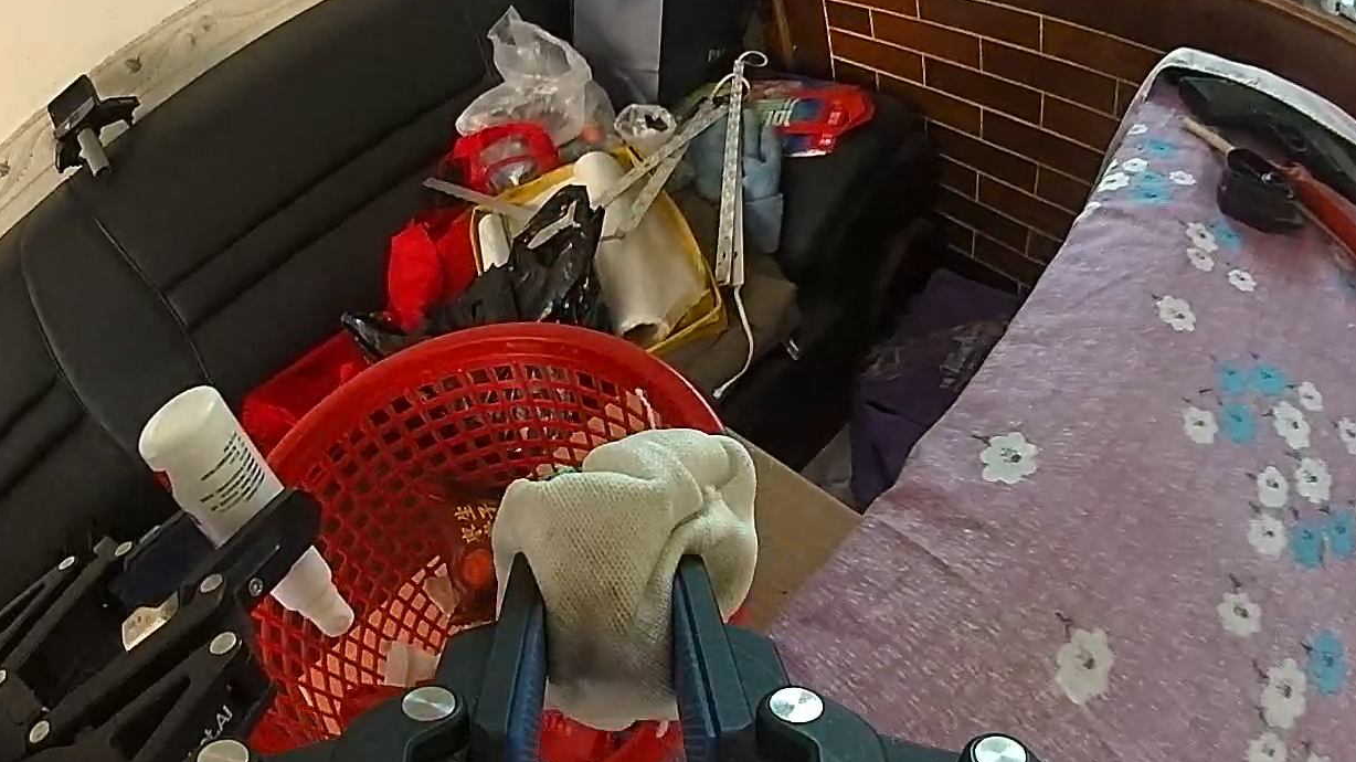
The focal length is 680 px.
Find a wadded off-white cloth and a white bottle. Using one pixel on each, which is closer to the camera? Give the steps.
Wadded off-white cloth: at (603, 535), depth ≈ 10.5 cm
White bottle: at (216, 475), depth ≈ 16.5 cm
Compare the depths: 10.5 < 16.5
Answer: wadded off-white cloth
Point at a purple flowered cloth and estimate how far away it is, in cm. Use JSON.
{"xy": [1167, 590], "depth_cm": 16.5}
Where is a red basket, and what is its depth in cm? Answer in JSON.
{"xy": [493, 405], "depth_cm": 30.3}
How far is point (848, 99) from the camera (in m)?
0.84
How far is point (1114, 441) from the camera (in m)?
0.21
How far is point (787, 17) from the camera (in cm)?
98.2
